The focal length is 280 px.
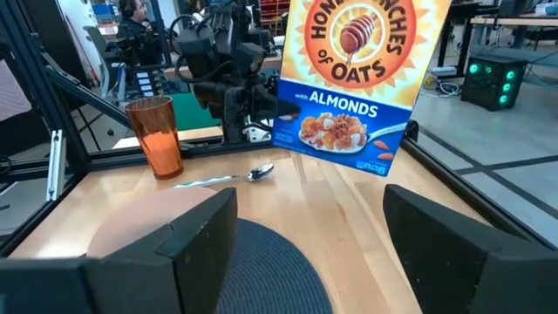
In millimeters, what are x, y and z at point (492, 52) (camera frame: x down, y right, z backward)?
(-1106, 2304, -3008)

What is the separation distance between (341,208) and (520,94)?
12.846ft

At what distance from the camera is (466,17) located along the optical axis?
3.243 meters

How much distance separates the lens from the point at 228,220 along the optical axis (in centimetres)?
9.4

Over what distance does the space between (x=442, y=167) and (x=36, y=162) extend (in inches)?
34.91

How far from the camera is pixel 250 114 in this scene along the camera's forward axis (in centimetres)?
45.5

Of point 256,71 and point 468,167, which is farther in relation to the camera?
point 468,167

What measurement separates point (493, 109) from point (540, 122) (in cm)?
41.7

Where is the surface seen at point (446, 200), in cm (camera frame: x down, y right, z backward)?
(7.1, 26.8, -44.6)

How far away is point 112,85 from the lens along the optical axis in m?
2.028

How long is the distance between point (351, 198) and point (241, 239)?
19.5 centimetres

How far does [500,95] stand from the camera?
2.826m

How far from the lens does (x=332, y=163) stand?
0.582 metres

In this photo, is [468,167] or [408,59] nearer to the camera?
[408,59]

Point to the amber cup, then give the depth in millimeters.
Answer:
[157, 135], 544 millimeters

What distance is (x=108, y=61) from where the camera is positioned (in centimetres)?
185.0

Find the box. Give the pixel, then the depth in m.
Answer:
(349, 96), 0.416 m

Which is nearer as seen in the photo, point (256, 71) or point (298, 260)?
point (298, 260)

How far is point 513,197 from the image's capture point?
167.4 cm
